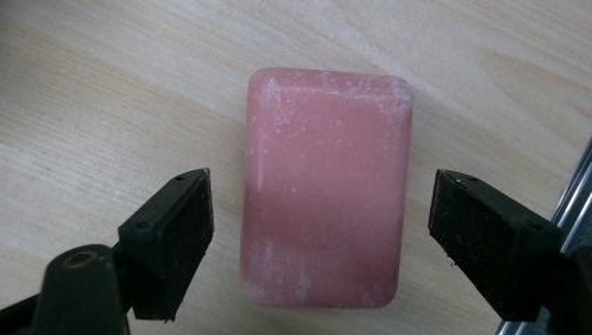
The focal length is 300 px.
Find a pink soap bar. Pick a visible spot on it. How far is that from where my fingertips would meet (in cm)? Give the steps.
Where the fingertips would meet: pixel (319, 190), depth ≈ 11.2 cm
Pink soap bar: pixel (330, 119), depth ≈ 9.1 cm
Ahead = object depth - fingertip depth = 9.1 - 11.2 = -2.1 cm
Right of the fingertips ≈ 0.2 cm
Down from the fingertips ≈ -2.3 cm
Total distance = √(ahead² + right² + down²) = √((-2.1)² + 0.2² + (-2.3)²) = 3.1 cm
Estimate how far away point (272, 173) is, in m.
0.09
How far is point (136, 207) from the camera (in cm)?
12.0
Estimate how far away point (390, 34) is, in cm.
11.9
